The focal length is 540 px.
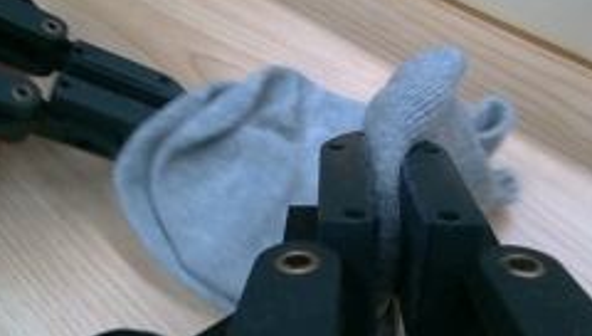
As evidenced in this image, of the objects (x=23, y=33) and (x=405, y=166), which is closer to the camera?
(x=405, y=166)

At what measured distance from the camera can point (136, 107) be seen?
17.3cm

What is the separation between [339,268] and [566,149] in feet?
0.438

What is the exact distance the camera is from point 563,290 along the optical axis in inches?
2.43

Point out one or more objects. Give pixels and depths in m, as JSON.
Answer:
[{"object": "sock", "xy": [208, 171], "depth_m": 0.164}]

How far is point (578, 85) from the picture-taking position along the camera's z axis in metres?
0.183

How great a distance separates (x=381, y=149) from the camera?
0.309 feet

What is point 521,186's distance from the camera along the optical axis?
0.164m

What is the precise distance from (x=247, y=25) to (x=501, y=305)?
18.5 centimetres

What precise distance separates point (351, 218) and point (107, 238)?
123mm

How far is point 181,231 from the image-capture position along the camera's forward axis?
0.155 metres

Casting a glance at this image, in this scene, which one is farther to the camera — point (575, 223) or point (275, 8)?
point (275, 8)

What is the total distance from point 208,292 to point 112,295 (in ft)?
0.105

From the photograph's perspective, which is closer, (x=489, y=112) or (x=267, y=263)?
(x=267, y=263)

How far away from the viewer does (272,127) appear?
0.172m

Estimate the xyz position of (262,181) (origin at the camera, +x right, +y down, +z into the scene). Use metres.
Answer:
(-0.010, 0.004, 0.162)

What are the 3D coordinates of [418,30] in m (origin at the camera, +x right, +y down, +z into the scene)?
(0.049, -0.054, 0.209)

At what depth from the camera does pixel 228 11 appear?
23.2cm
